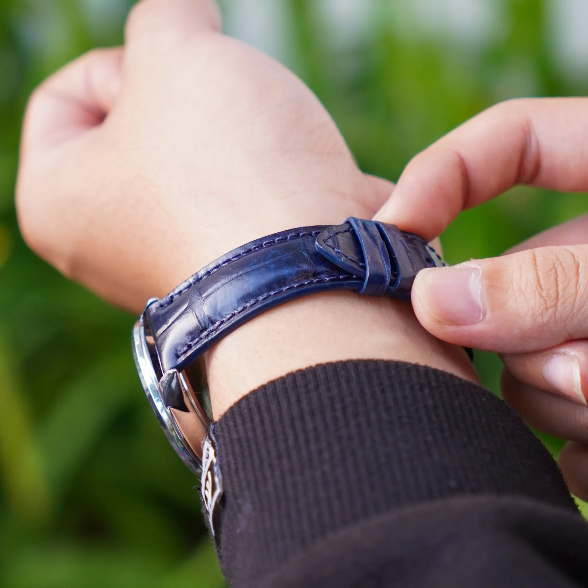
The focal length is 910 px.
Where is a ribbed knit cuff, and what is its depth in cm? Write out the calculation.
Location: (361, 454)
Opposite edges: (223, 481), (526, 428)
Apparent size = sqrt((526 - 223)**2 + (481 - 428)**2) = 308 px
Actual size ~ 6.4 cm
Distance from the camera = focal length * actual size / apparent size = 910 * 6.4 / 308 = 18.9 cm
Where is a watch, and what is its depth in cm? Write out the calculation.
Location: (253, 295)
Opposite edges: (142, 380), (391, 224)
Apparent size = sqrt((391 - 142)**2 + (380 - 224)**2) = 294 px
Actual size ~ 7.1 cm
Distance from the camera = focal length * actual size / apparent size = 910 * 7.1 / 294 = 22.0 cm
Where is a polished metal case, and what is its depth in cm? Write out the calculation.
Location: (173, 398)
Opposite edges: (136, 323), (200, 474)
Apparent size = sqrt((200 - 136)**2 + (474 - 323)**2) = 164 px
Actual size ~ 4.1 cm
Distance from the camera = focal length * actual size / apparent size = 910 * 4.1 / 164 = 22.7 cm
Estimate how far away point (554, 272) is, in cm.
21.8
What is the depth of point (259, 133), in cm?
26.6
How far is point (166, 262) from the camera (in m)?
0.264
